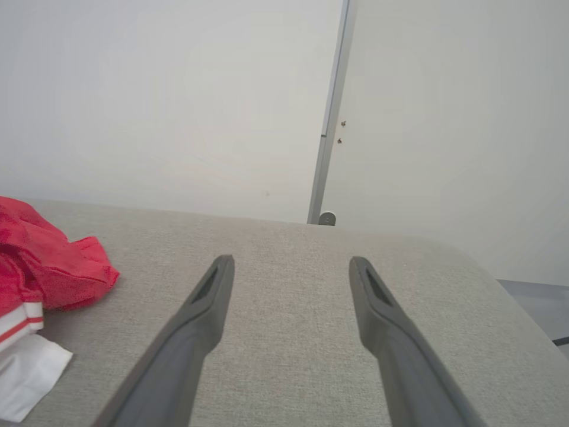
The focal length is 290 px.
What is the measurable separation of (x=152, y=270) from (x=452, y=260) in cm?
40.6

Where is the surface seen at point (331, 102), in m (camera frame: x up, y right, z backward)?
(0.224, 0.095, -0.585)

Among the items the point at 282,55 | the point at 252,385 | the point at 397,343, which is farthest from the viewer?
the point at 282,55

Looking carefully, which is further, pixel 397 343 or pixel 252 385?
pixel 252 385

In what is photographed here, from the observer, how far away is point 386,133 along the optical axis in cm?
63.9

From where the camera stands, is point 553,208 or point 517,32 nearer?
point 517,32

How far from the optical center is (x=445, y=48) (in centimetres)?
55.7

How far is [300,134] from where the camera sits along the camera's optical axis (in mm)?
598

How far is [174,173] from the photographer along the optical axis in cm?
63.6

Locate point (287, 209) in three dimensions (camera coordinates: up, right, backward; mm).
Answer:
(8, 6, -690)

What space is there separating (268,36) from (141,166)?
1.214 ft

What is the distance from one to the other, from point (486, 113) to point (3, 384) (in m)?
0.824

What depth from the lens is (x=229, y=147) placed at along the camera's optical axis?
611 mm

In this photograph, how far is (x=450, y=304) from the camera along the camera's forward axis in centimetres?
33.0

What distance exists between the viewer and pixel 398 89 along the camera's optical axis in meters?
0.593

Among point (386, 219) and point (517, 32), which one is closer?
point (517, 32)

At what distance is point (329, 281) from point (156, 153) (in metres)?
0.473

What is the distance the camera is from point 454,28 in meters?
0.542

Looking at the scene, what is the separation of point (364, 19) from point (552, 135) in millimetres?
508

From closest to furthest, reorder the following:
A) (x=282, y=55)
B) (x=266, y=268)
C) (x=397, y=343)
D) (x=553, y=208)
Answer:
(x=397, y=343) → (x=266, y=268) → (x=282, y=55) → (x=553, y=208)

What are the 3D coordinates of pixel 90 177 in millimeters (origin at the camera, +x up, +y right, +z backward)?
(79, -427, -634)

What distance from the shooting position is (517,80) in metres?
0.583

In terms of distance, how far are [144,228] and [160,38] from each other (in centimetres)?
35.1
